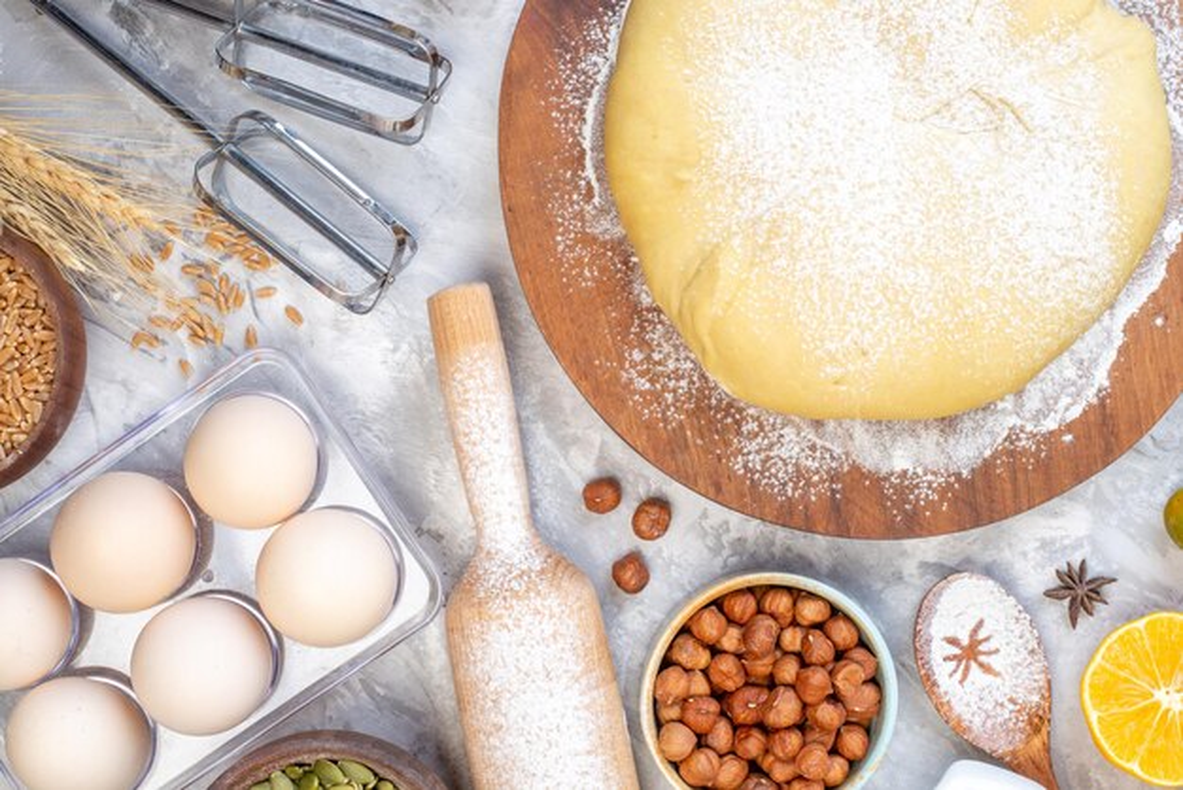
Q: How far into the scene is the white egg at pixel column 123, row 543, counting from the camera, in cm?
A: 59.2 centimeters.
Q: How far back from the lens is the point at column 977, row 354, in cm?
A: 54.3 centimeters.
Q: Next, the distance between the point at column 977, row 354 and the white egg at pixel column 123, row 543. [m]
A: 0.265 meters.
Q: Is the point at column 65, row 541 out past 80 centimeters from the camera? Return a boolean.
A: False
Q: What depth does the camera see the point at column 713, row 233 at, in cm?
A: 54.1 centimeters.
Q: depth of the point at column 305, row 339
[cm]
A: 64.5 centimeters.
